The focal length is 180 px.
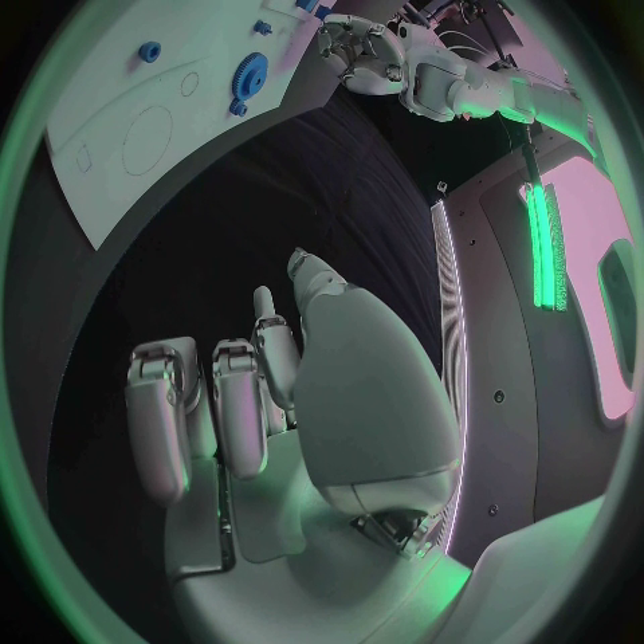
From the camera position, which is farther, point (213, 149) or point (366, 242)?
point (366, 242)

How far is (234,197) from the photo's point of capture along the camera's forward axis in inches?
24.12

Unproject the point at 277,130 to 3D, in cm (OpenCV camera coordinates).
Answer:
(-23.5, -89.7, 82.2)

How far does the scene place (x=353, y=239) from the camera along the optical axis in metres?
0.957

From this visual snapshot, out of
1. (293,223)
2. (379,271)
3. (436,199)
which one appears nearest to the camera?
(293,223)

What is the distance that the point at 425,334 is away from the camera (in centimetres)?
120.4

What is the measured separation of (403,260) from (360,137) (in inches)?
48.66

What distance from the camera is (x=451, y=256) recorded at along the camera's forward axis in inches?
70.78

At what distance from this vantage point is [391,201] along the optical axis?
4.720 ft

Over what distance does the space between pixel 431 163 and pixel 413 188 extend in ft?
2.237

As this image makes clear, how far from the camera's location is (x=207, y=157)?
220 mm

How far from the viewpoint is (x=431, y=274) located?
5.173 feet

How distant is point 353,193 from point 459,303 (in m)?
1.344

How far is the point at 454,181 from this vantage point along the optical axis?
2126 mm

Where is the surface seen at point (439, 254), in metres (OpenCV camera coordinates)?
(1.498, -0.663, 1.865)

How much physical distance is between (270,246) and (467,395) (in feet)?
5.141

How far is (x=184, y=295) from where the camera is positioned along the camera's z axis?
46.1cm

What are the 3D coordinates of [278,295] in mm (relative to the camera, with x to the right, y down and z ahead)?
(-139, -74, 639)

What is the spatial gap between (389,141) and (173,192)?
3186 millimetres

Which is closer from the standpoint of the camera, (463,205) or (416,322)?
(416,322)

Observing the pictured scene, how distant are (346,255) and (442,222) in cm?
233.9

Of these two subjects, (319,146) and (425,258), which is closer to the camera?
(319,146)

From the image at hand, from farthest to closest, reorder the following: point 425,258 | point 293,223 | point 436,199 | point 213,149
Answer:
point 436,199 → point 425,258 → point 293,223 → point 213,149
